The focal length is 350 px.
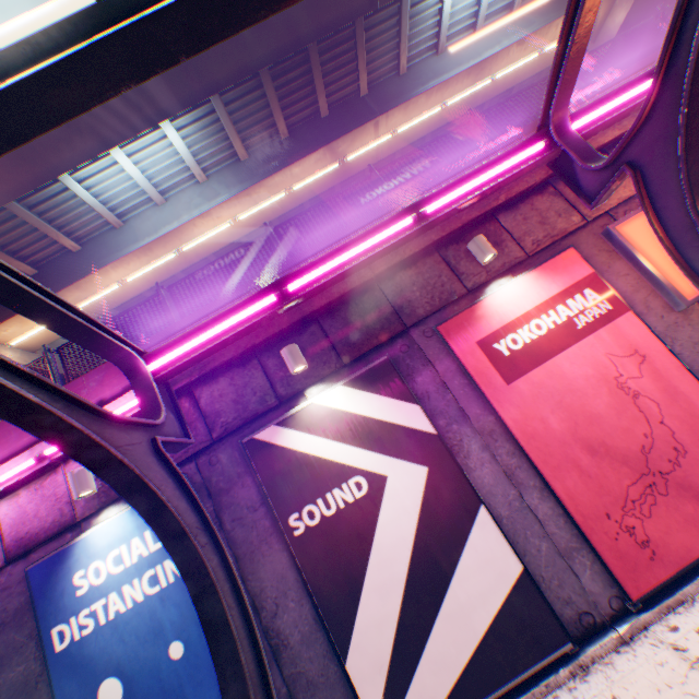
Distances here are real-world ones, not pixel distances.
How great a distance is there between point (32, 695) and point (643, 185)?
10811 millimetres

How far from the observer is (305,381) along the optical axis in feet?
18.7

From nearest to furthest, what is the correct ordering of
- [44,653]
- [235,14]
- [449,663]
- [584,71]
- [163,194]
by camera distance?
[235,14] → [449,663] → [44,653] → [584,71] → [163,194]

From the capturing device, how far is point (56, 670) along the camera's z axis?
4801 mm

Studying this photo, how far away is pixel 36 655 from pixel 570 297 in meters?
9.55

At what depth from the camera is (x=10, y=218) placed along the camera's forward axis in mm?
11219

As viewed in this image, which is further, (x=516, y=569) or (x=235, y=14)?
(x=516, y=569)

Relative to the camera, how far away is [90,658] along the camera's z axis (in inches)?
189

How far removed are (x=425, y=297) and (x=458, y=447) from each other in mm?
2454

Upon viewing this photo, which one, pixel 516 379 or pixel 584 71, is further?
pixel 584 71

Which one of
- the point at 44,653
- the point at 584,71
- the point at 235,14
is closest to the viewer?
the point at 235,14

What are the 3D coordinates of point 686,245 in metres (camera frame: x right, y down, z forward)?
(4.30, -1.33, 4.46)

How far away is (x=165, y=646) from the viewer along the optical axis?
15.6 feet

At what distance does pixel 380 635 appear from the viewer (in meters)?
4.52

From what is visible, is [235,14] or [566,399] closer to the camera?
[235,14]

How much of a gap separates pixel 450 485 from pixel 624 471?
233 centimetres

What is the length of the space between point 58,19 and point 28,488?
21.3 feet

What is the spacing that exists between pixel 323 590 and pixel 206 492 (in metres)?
2.25

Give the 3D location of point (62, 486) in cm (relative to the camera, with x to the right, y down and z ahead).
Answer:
(-462, 221, 563)

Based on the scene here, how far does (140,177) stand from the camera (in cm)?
1184

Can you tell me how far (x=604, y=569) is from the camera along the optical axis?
4516 mm

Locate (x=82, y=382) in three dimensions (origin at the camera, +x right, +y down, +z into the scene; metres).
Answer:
(-4.72, 0.59, 6.18)

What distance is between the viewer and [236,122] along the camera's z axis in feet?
40.4
